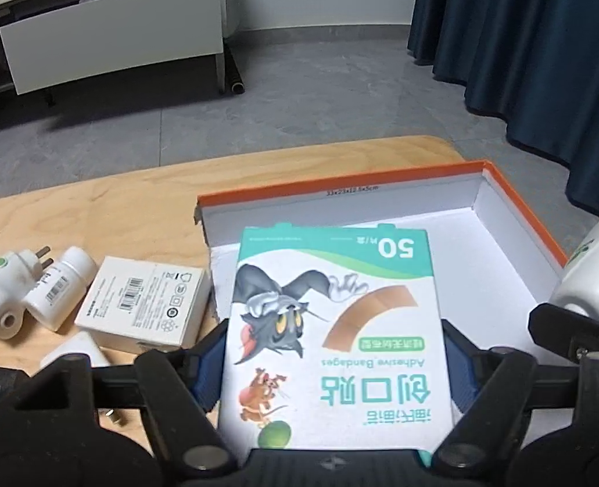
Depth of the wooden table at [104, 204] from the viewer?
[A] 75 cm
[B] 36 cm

B

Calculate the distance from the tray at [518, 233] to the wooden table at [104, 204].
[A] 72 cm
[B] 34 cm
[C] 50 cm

B

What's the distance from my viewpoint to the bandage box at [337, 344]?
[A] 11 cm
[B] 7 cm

A

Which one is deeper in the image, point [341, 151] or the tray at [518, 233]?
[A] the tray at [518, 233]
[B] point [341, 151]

B

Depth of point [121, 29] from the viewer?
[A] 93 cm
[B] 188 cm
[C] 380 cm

A

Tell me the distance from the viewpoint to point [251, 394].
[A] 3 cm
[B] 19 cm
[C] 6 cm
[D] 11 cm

D

